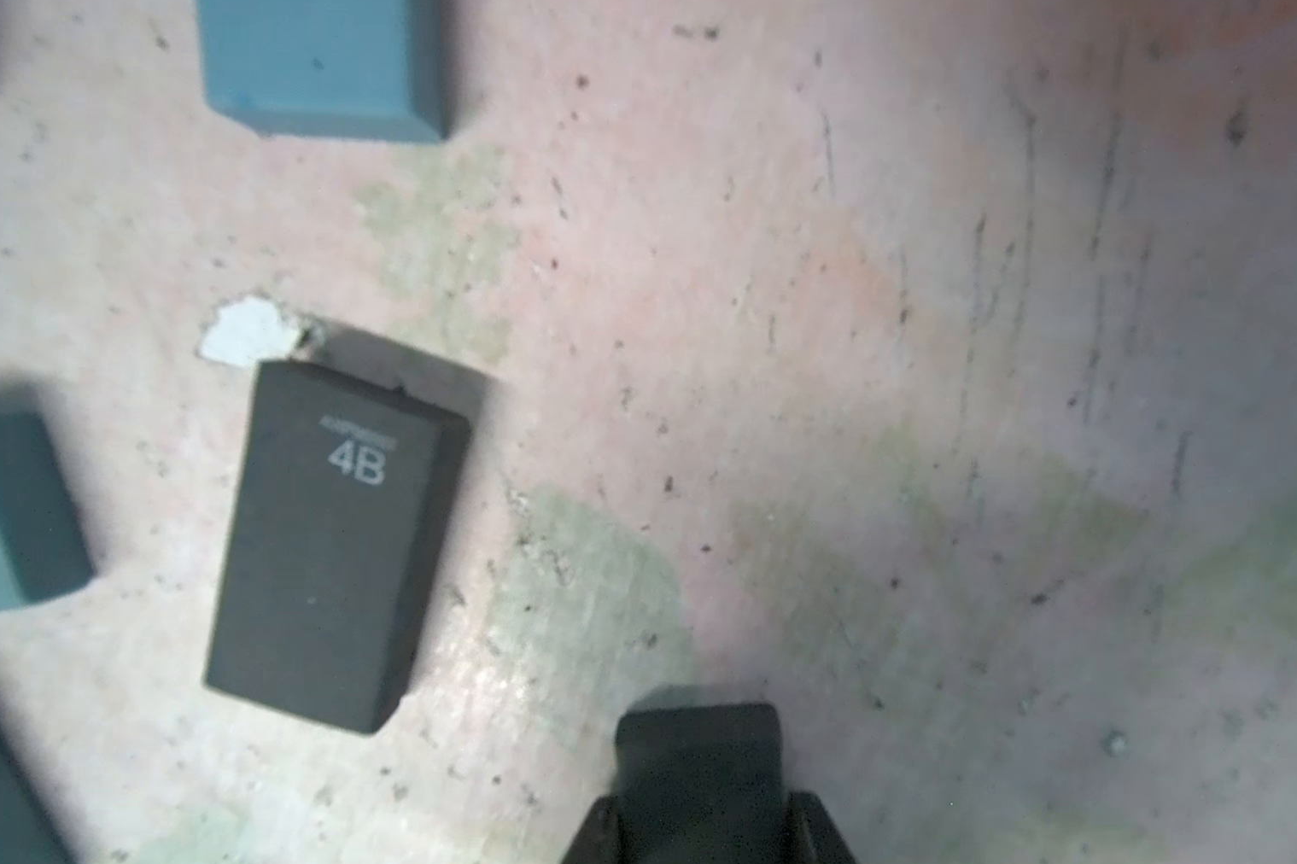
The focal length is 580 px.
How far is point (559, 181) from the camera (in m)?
0.078
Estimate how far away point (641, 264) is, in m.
0.080
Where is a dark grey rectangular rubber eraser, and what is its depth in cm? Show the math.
Pixel: (353, 460)
Endpoints: (287, 712), (369, 384)
Span in pixels = √((369 − 287)² + (712 − 384)²) = 338 px
Actual span ≈ 4.6 cm
Depth = focal length × actual span ÷ span in pixels = 580 × 4.6 ÷ 338 = 7.9 cm
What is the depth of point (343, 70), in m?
0.068
